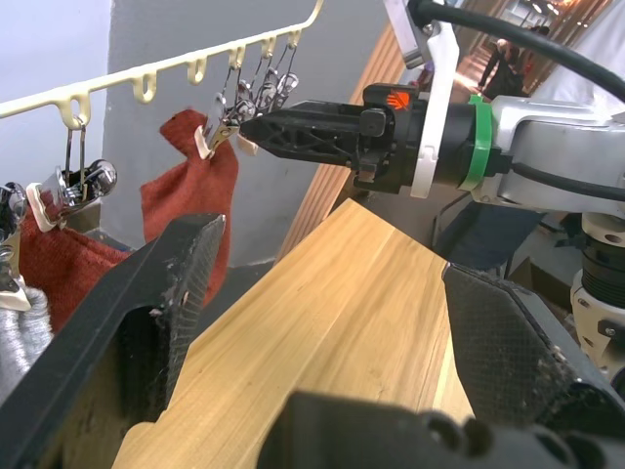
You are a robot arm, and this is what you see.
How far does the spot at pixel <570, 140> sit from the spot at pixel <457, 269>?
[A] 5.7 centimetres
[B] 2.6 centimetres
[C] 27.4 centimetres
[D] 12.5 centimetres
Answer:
D
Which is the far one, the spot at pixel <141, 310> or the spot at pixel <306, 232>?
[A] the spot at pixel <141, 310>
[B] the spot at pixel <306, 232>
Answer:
B
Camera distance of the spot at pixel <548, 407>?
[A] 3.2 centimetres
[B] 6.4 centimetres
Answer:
B
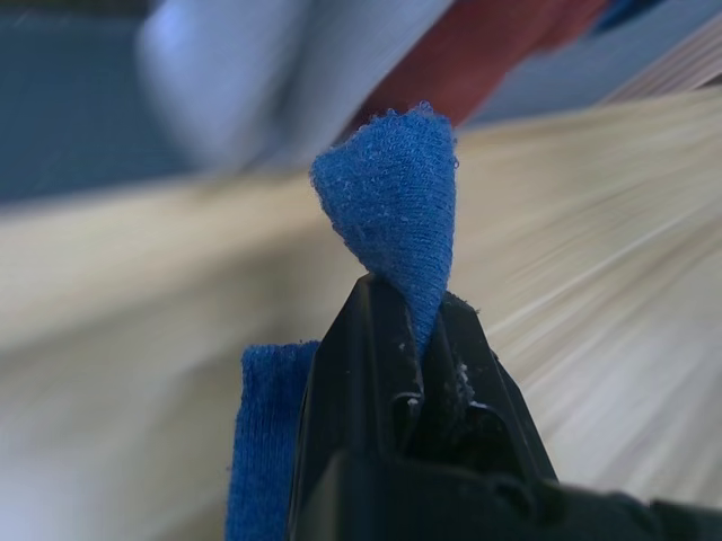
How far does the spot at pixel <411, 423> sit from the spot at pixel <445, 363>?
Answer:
1.1 centimetres
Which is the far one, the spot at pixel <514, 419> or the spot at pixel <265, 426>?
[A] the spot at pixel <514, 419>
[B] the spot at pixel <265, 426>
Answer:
B
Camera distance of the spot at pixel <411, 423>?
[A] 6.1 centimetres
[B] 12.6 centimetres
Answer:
A
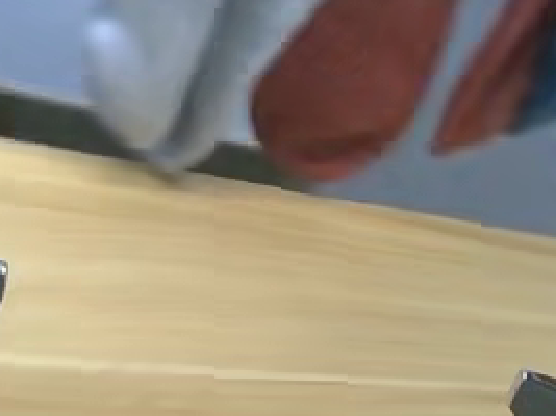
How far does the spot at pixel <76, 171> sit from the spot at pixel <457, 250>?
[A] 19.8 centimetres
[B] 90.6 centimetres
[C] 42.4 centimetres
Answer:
A
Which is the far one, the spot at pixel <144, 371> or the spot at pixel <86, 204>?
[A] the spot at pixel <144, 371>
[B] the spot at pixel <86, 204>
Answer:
B
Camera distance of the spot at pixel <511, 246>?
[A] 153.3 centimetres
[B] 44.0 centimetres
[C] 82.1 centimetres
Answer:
B
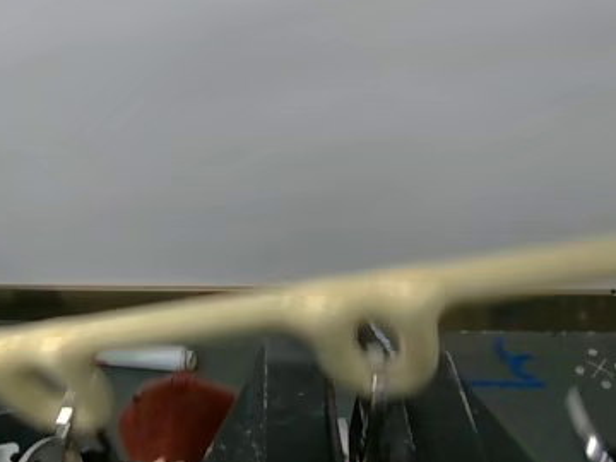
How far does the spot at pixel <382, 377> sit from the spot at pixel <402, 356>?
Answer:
0.3 centimetres
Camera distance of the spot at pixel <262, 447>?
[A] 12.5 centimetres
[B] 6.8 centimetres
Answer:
B
